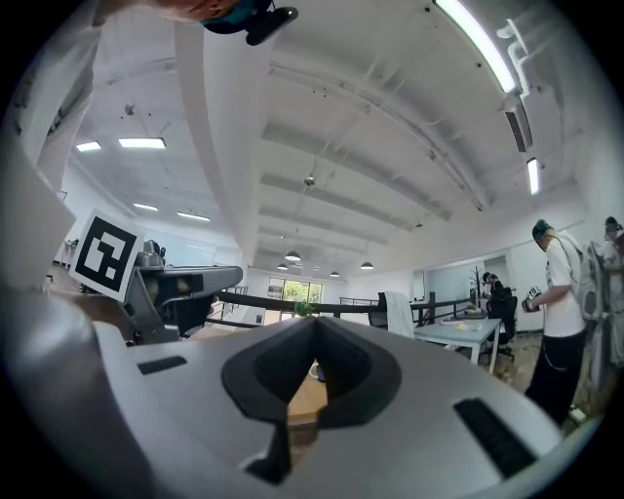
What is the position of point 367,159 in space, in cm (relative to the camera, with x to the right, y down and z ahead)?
(103.0, -174.6, 262.0)

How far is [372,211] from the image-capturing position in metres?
4.429

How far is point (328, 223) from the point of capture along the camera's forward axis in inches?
215.89

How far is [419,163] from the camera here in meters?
2.396

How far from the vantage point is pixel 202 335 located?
644 millimetres

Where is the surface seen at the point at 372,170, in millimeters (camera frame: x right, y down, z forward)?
(1229, -1640, 2846)

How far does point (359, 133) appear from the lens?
6.853ft

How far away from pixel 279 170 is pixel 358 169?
70.60 inches

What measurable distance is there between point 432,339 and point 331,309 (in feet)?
3.359

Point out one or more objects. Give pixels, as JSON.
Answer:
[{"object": "cup", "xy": [317, 371]}]

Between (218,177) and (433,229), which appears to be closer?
(218,177)

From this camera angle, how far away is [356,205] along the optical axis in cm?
425.7

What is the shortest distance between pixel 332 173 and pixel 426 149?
1764 millimetres

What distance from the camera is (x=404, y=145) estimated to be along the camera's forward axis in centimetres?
212.2

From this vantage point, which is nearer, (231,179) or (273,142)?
(231,179)

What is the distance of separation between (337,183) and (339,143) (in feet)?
3.872

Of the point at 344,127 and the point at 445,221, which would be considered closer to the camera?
the point at 344,127

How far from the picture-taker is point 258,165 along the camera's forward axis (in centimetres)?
300.8
